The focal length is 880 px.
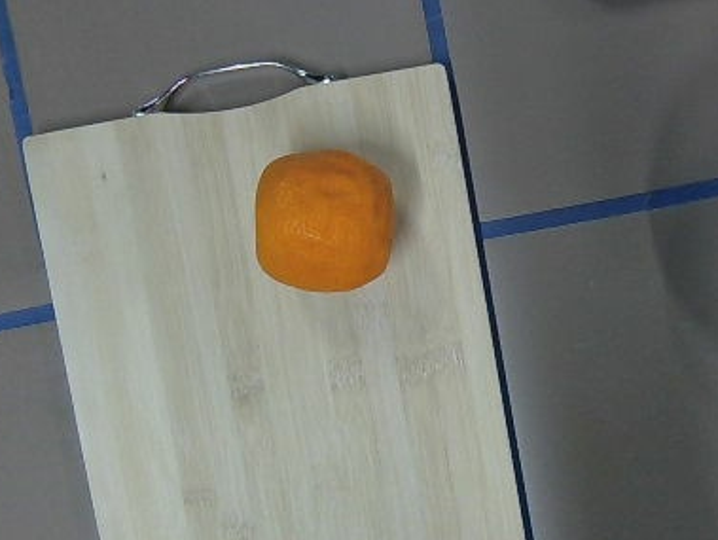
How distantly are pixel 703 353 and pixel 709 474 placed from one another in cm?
7.0

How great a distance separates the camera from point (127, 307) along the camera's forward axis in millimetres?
513

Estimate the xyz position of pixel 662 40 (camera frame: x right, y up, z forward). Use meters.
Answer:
(0.167, 0.127, 0.473)

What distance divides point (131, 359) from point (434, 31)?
251mm

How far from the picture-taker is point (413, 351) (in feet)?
1.61

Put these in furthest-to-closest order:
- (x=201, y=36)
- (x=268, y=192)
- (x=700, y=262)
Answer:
(x=201, y=36), (x=700, y=262), (x=268, y=192)

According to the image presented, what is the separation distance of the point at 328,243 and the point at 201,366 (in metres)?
0.13

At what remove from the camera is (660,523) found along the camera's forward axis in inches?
19.21

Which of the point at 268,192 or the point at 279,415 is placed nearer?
the point at 268,192

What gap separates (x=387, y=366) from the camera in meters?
0.49

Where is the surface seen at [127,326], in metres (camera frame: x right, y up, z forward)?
(-0.129, -0.032, 0.513)

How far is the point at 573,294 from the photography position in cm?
48.8

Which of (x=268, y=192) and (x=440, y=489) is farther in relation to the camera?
(x=440, y=489)

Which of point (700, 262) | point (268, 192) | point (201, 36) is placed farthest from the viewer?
point (201, 36)

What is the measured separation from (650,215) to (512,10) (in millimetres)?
138

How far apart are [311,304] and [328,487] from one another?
0.10 metres

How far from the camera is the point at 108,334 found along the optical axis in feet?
1.69

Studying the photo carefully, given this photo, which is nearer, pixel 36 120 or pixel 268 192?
pixel 268 192

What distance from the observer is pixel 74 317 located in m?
0.52

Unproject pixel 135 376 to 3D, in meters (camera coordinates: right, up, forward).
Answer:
(-0.125, -0.060, 0.515)

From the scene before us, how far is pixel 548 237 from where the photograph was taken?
488 millimetres

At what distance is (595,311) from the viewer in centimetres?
48.7

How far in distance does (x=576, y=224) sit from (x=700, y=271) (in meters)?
0.07
